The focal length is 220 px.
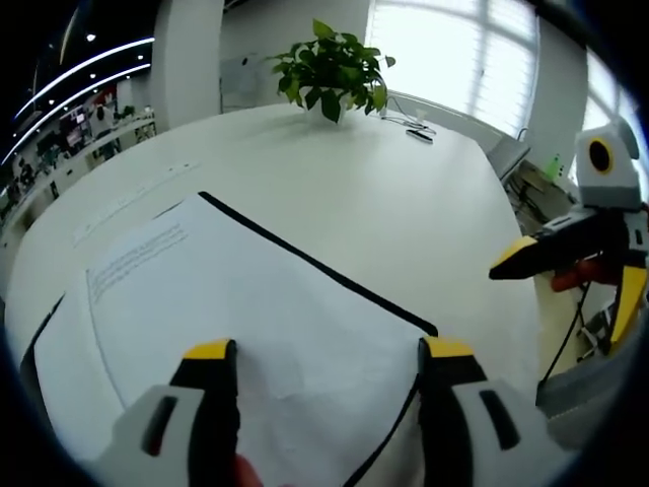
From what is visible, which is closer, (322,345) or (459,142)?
(322,345)

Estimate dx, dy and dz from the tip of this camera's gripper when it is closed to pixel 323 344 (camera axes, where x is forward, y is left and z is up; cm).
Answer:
(0.4, 0.5, -0.3)

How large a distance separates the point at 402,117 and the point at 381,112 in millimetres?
261

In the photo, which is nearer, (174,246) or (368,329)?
(368,329)

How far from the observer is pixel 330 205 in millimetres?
254

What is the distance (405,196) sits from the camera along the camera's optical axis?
0.293 metres

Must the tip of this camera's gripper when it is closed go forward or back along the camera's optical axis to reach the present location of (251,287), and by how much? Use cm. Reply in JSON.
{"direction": "forward", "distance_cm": 3.1}

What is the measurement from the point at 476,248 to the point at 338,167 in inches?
9.68

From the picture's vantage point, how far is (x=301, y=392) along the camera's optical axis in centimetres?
9.7

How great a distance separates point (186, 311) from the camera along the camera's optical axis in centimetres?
12.4

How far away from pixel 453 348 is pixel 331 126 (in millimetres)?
677

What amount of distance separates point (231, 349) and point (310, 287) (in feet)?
0.235

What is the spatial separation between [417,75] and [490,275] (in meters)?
2.277

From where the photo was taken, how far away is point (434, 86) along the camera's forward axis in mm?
1458

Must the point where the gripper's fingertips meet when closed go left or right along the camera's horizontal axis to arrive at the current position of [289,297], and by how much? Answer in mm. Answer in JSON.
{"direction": "left", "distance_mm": 30}

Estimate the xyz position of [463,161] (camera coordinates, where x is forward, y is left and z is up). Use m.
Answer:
(0.535, -0.429, 0.256)

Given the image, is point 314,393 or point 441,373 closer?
point 441,373

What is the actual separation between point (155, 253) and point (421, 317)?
247 millimetres

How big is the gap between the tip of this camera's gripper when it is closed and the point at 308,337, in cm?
1.6

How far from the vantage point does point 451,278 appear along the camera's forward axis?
0.183m

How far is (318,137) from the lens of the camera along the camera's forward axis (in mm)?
484

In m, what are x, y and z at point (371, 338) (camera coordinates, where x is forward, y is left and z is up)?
(0.124, -0.028, -0.060)

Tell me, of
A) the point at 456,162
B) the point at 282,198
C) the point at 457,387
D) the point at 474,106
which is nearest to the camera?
the point at 457,387

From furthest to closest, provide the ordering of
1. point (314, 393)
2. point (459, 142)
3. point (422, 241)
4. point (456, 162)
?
1. point (459, 142)
2. point (456, 162)
3. point (422, 241)
4. point (314, 393)

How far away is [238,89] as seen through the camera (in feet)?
7.721

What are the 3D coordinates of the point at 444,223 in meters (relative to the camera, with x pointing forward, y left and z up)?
(0.253, -0.156, 0.026)

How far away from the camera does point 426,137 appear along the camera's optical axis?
639mm
